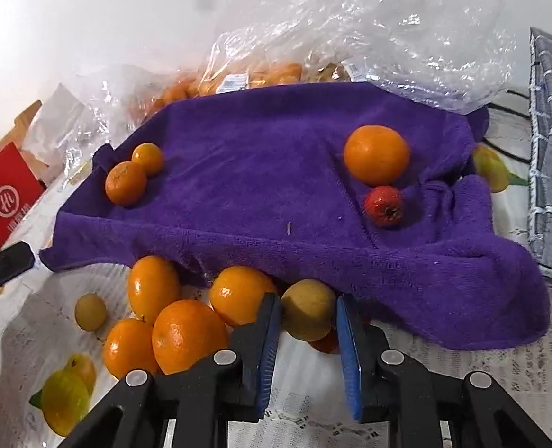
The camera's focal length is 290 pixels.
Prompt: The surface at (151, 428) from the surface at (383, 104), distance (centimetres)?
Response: 27.5 centimetres

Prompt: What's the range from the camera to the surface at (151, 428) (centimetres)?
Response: Somewhere near 5.8 centimetres.

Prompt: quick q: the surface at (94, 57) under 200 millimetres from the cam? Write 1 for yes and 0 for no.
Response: 0

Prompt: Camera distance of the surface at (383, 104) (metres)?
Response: Maybe 0.238 metres.

